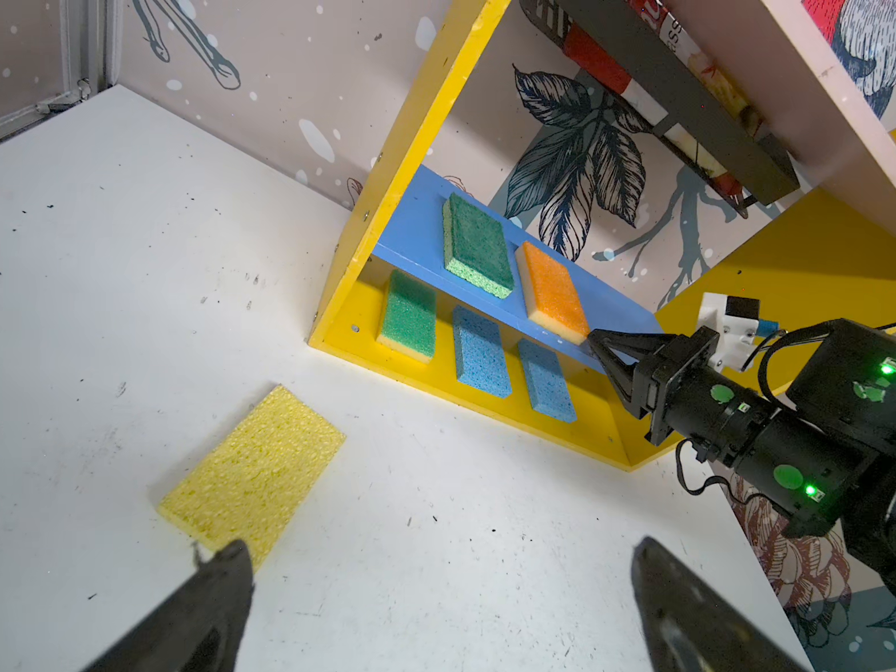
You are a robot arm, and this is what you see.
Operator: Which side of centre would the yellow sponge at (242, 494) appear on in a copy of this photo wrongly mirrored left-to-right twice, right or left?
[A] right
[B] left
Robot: [B]
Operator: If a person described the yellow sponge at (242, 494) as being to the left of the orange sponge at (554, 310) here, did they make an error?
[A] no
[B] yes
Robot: [A]
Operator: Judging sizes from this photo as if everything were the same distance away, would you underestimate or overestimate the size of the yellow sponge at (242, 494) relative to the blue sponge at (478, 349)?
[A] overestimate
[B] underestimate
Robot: [A]
